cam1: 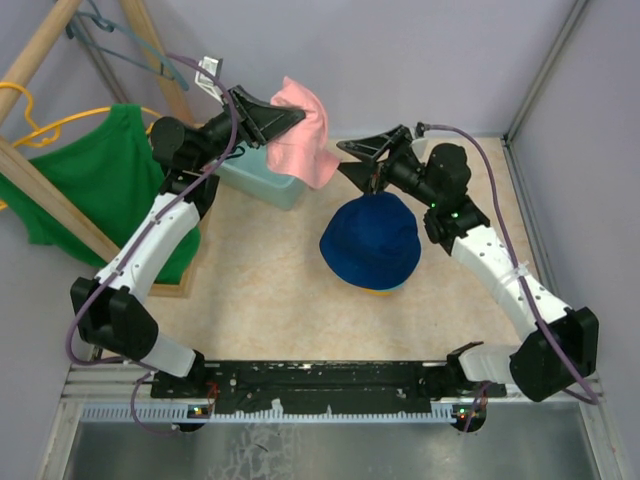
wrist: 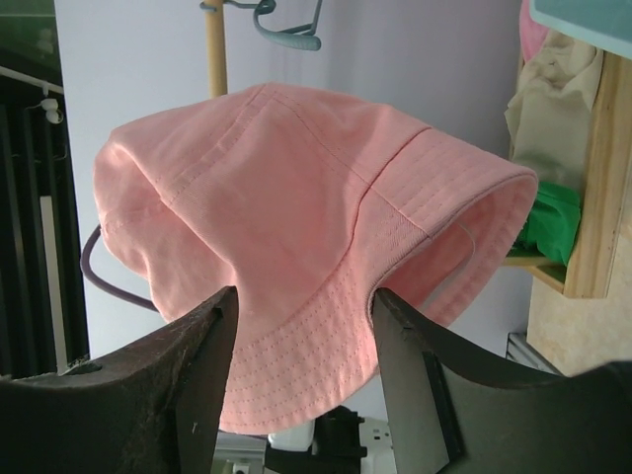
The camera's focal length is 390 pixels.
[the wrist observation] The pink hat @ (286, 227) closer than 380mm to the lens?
yes
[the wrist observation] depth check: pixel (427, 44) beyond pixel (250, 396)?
yes
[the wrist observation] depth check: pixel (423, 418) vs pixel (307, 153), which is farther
pixel (307, 153)
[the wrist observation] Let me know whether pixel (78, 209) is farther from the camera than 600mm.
yes
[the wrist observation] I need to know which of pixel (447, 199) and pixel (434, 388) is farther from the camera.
pixel (447, 199)
